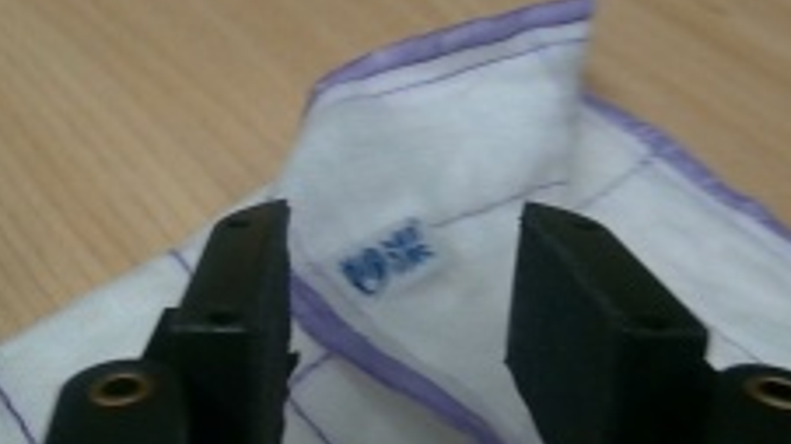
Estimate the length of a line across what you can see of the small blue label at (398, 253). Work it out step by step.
Physical size ≈ 2.2 cm
Opposite edges: (350, 283), (425, 238)
Size in the image = √((425 - 350)² + (283 - 238)²) = 87 px
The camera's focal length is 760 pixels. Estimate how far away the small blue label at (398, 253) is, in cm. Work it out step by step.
Distance from the camera = focal length · physical size / size in the image = 760 · 2.2 / 87 = 19.2 cm
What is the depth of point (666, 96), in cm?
22.5
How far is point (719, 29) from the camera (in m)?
0.245
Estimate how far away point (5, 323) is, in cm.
17.4
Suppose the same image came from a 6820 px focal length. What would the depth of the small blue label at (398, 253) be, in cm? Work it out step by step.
Distance from the camera = focal length · physical size / size in the image = 6820 · 2.2 / 87 = 172.5 cm
